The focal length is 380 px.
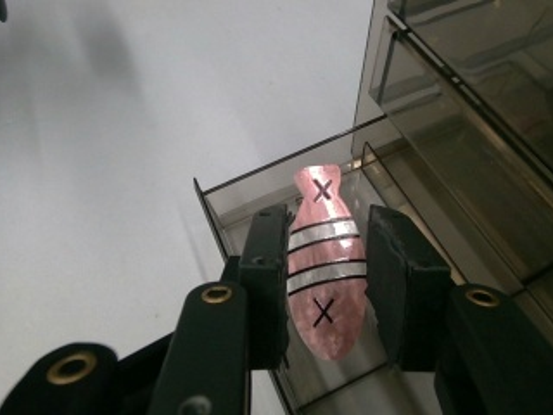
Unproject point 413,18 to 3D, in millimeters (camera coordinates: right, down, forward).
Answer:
(37, -51, 99)

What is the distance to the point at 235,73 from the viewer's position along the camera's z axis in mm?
203

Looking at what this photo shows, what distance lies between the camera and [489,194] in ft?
0.316

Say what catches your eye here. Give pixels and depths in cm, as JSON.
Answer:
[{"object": "pink fish-shaped clip", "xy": [322, 260], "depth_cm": 9.1}]

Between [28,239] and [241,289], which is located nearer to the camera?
[241,289]

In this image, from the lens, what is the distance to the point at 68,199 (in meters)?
0.172

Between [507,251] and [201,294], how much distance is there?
8.1 centimetres

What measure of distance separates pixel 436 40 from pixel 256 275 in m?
0.075

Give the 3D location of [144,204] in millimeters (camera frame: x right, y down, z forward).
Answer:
(-58, -1, 167)

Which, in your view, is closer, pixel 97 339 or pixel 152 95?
pixel 97 339

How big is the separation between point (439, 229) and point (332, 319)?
0.232 feet

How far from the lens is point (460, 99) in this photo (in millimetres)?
94

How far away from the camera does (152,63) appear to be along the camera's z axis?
0.214 m

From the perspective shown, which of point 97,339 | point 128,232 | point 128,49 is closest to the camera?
point 97,339

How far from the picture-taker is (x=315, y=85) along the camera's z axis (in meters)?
0.194

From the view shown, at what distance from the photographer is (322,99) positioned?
7.43 inches

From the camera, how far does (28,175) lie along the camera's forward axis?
0.181m

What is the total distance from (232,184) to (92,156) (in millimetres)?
91
